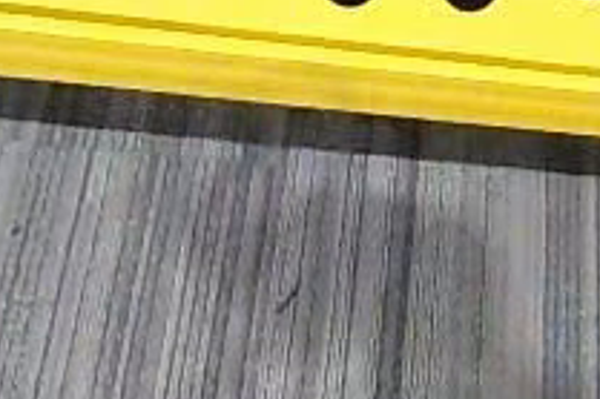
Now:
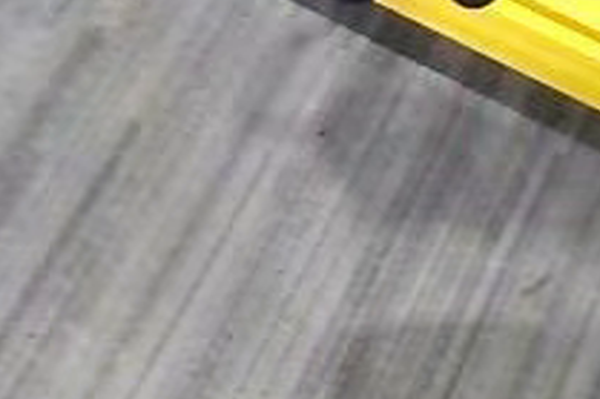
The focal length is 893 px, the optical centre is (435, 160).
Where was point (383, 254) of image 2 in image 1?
[121, 326]
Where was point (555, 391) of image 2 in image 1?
[336, 390]
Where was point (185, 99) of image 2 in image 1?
out of view
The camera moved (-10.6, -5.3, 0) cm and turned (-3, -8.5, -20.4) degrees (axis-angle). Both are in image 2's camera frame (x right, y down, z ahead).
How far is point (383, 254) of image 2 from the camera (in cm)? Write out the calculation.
Match in image 1: (121, 326)
Lens distortion: small
Without the rotation = (121, 326) rotated by (3, 8.5, 20.4) degrees = (234, 182)
Disparity in x = 234 - 383 = -149 px
Pixels from centre = 234 - 435 = -201 px
Depth = (focal length * move right - pixels from centre * move ahead) / disparity = (893 * (-10.6) - (-201) * 0) / (-149) = (-9465.8 - 0) / (-149) = -9465.8 / (-149) = 63.5 cm
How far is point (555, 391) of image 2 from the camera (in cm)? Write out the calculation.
Match in image 1: (336, 390)
Lens distortion: small
Without the rotation = (336, 390) rotated by (3, 8.5, 20.4) degrees = (402, 315)
Disparity in x = 402 - 555 = -153 px
Pixels from centre = 402 - 435 = -33 px
Depth = (focal length * move right - pixels from centre * move ahead) / disparity = (893 * (-10.6) - (-33) * 0) / (-153) = (-9465.8 - 0) / (-153) = -9465.8 / (-153) = 61.9 cm
